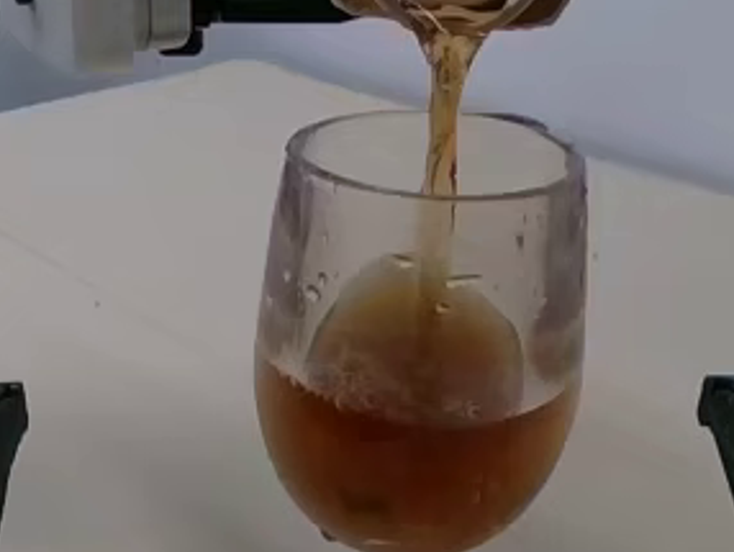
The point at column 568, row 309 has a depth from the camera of 22.0 centimetres.
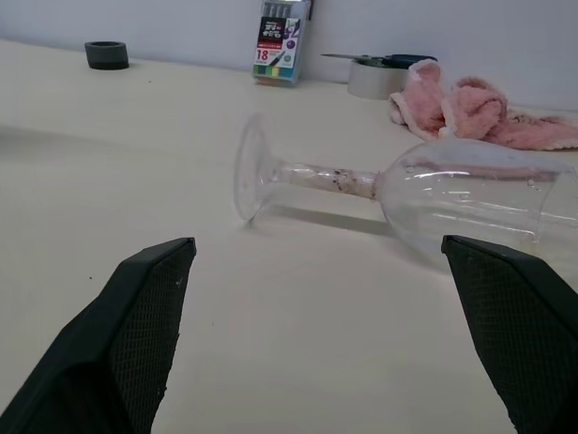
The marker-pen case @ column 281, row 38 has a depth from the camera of 59.3 centimetres.
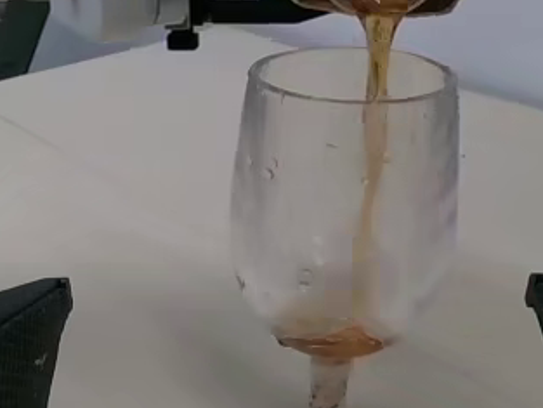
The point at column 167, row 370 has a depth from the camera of 35.5 centimetres.
